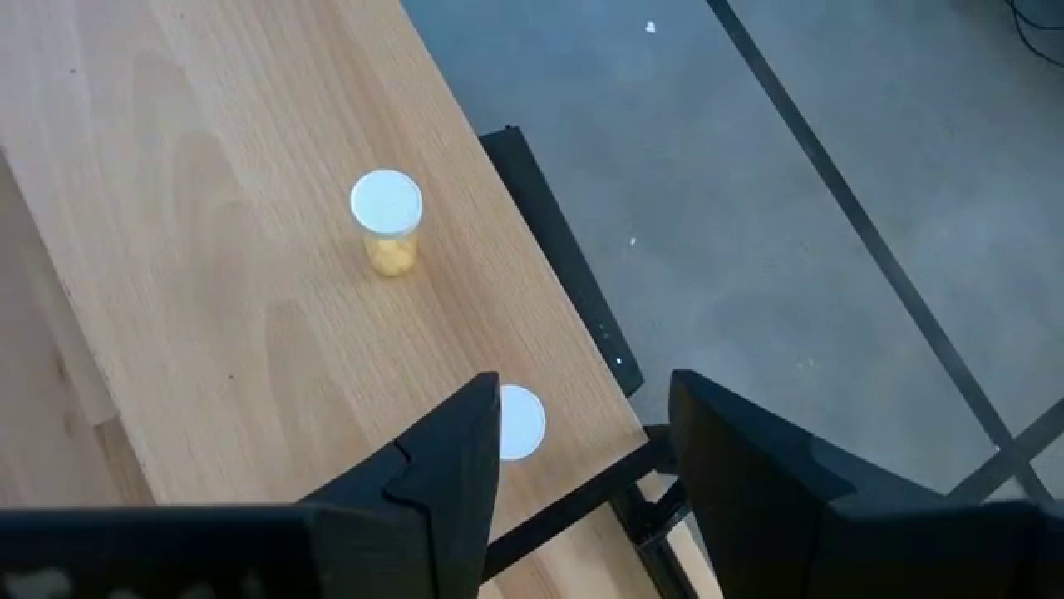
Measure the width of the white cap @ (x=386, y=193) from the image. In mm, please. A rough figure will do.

26mm.

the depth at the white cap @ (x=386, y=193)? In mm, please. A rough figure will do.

206mm.

